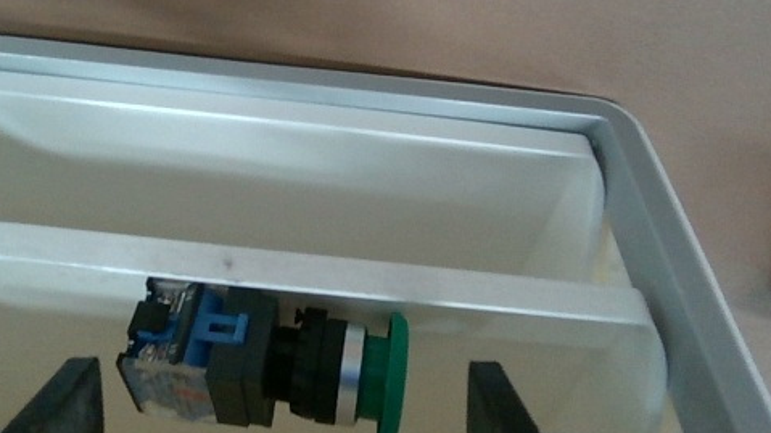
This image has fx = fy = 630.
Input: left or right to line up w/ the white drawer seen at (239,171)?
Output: Left for the white drawer seen at (239,171).
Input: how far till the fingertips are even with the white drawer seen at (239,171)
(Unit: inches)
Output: That'd be 3.4 in.
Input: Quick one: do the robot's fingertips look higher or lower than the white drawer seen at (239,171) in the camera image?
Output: The robot's fingertips are lower in the camera image.
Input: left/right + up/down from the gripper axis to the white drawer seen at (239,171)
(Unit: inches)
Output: Move the gripper 0.9 in left and 2.0 in up.
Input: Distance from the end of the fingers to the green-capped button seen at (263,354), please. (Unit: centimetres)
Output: 1.2 cm away.
